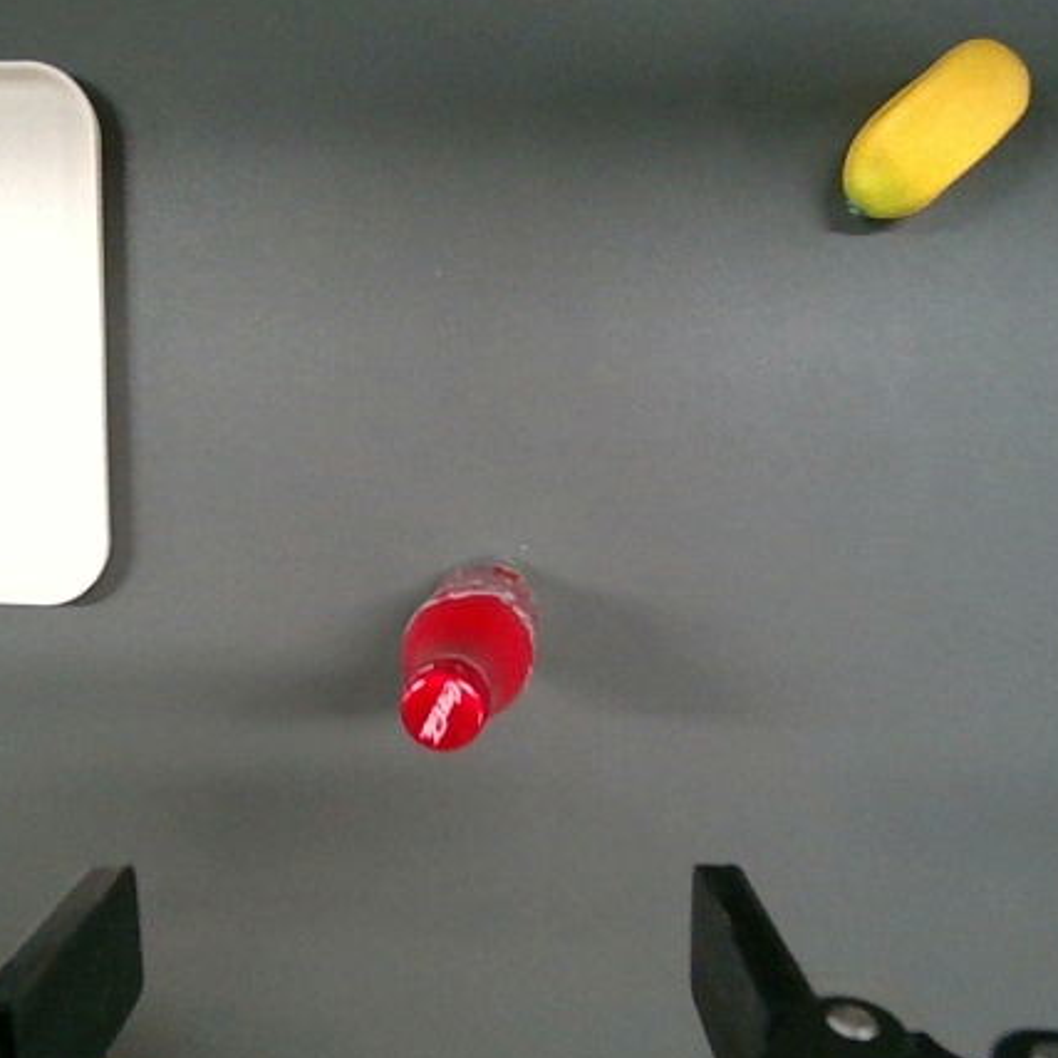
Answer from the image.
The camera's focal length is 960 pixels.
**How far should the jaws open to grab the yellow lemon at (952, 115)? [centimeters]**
4.3 centimeters

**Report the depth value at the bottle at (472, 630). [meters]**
0.343 meters

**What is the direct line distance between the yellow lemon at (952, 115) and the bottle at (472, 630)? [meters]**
0.293 meters

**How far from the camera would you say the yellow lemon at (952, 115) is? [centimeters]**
39.1 centimeters

